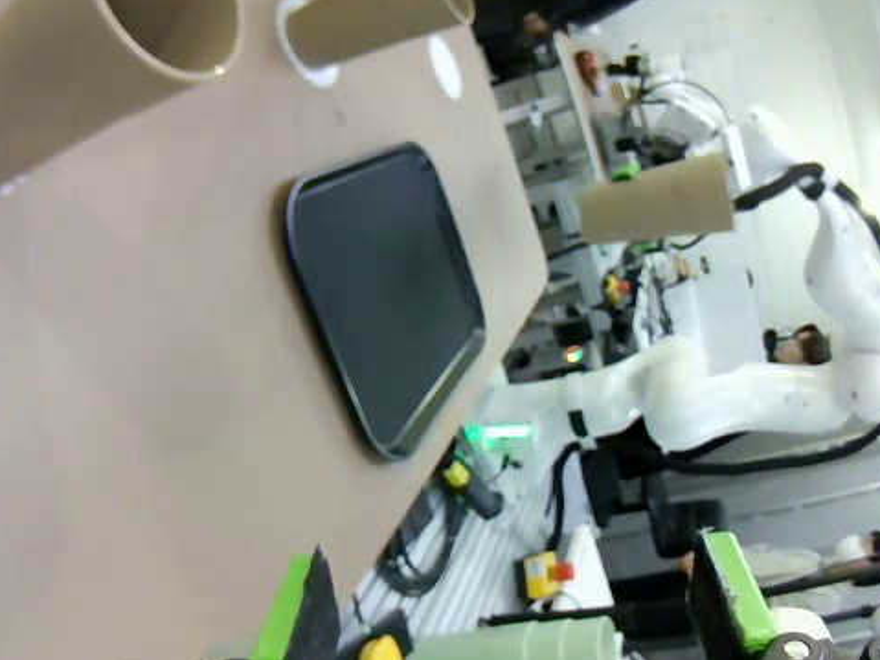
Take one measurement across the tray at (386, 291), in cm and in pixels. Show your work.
Actual span ~ 26.3 cm
Edges: (345, 165), (433, 421)
Apparent span = sqrt((433 - 345)**2 + (421 - 165)**2) = 271 px
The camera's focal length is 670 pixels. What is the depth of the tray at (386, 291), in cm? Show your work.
Distance = focal length * actual span / apparent span = 670 * 26.3 / 271 = 65.0 cm
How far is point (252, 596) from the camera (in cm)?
40.1
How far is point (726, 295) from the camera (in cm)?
254.0
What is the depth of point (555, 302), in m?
2.79
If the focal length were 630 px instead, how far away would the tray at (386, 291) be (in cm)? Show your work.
Distance = focal length * actual span / apparent span = 630 * 26.3 / 271 = 61.1 cm
